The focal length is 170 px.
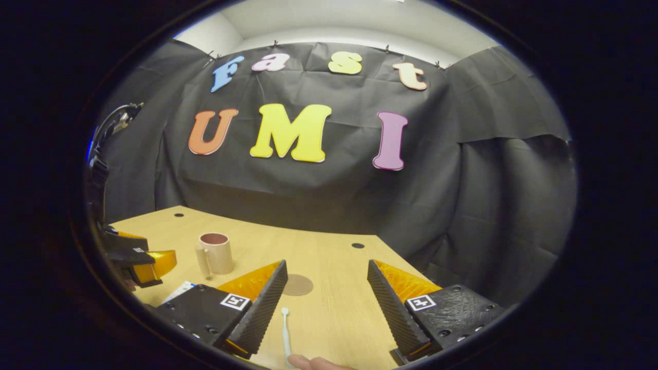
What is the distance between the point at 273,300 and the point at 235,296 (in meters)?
0.035

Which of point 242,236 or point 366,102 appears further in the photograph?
point 366,102

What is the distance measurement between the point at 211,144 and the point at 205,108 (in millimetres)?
341

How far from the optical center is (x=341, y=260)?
0.479 meters

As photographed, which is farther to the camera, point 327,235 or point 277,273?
point 327,235

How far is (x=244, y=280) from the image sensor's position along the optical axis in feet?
0.313

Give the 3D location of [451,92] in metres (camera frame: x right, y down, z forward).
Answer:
(0.730, -0.672, 0.626)

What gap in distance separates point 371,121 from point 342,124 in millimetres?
139

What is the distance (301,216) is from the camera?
0.710 meters

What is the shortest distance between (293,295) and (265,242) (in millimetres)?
282

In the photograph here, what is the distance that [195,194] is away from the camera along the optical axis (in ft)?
2.114

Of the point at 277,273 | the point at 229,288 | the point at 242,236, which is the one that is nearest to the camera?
the point at 229,288

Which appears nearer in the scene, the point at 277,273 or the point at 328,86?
the point at 277,273

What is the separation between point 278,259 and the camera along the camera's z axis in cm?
42.3

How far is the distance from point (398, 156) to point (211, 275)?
2.638 feet

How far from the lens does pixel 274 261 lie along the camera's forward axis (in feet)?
1.345

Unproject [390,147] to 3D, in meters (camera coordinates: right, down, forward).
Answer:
(0.262, -0.207, 0.671)

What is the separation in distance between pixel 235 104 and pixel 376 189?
0.904 m

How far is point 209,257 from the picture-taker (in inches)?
9.89

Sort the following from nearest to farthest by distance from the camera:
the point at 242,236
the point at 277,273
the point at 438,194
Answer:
the point at 277,273
the point at 242,236
the point at 438,194

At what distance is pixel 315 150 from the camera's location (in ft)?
2.272

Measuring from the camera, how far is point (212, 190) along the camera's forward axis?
65.4 centimetres

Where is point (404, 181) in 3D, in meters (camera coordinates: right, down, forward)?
(0.332, -0.043, 0.695)
